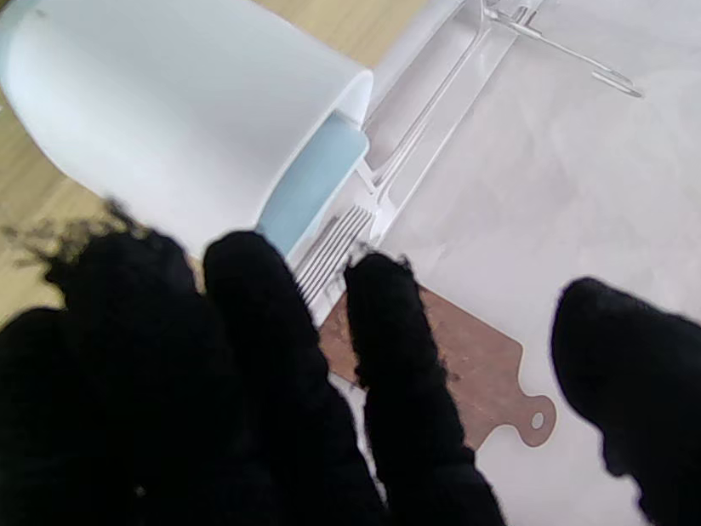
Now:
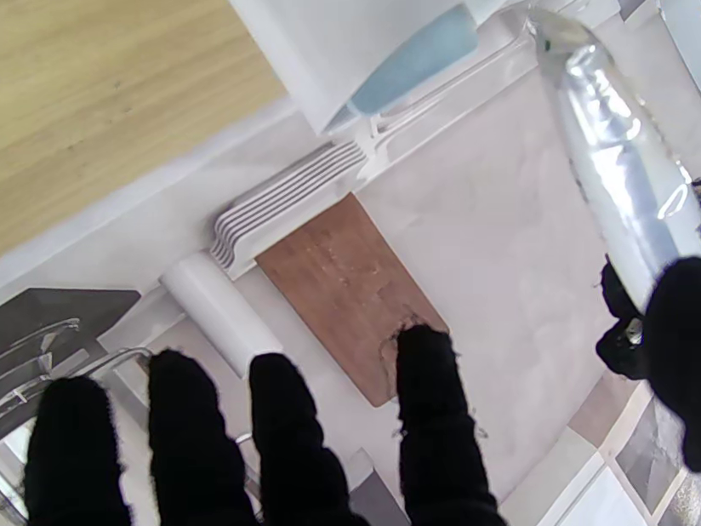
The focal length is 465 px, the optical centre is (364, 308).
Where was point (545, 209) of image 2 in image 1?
[576, 180]
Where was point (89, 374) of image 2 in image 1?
hidden
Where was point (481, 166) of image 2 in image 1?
[490, 169]
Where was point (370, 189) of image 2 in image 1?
[389, 241]
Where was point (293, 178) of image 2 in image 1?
[312, 265]
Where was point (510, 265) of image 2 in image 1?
[560, 252]
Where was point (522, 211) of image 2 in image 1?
[552, 193]
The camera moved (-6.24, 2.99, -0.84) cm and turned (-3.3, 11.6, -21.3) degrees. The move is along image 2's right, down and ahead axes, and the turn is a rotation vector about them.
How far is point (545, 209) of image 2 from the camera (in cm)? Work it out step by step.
Same point in image 1: (576, 180)
Lens distortion: small
Corrected for the turn = (576, 180) rotated by (3.3, -11.6, 21.3) degrees = (508, 226)
Shift in x = 508 - 545 = -37 px
Pixels from centre = 508 - 364 = 144 px
Depth = (focal length * move right - pixels from centre * move ahead) / shift = (465 * (-6.24) - 144 * (-0.84)) / (-37) = (-2901.6 - (-120.96)) / (-37) = -2780.64 / (-37) = 75.2 cm
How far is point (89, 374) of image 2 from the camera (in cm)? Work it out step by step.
Same point in image 1: hidden, so can't triangulate
Depth: about 50.6 cm
